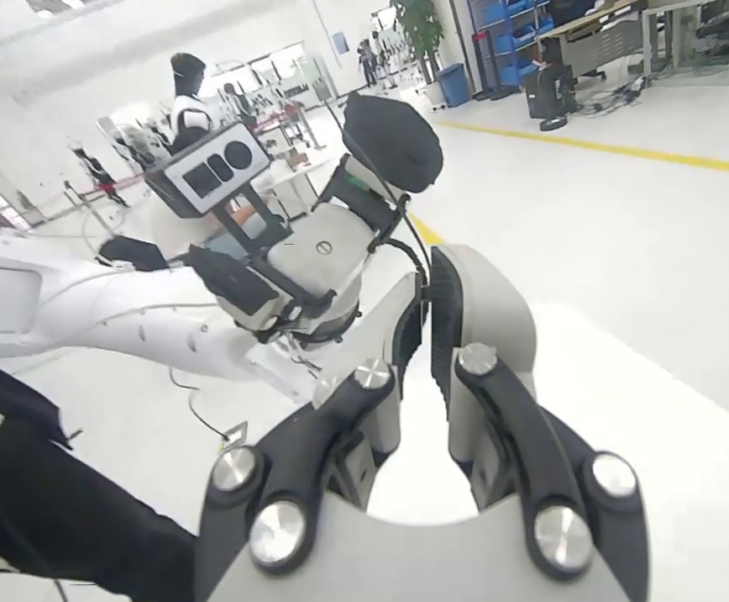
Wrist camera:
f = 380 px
The spot at pixel (x=626, y=106) — depth in m?
2.89
How much deeper does the spot at pixel (x=532, y=99) sit in the image than the spot at pixel (x=112, y=446) in m?
1.25
Distance of the spot at pixel (x=600, y=143) from camera < 3.6 meters? Answer yes or no.
yes
Which one's further back, the spot at pixel (x=7, y=37) or the spot at pixel (x=463, y=187)?
spot at pixel (x=7, y=37)
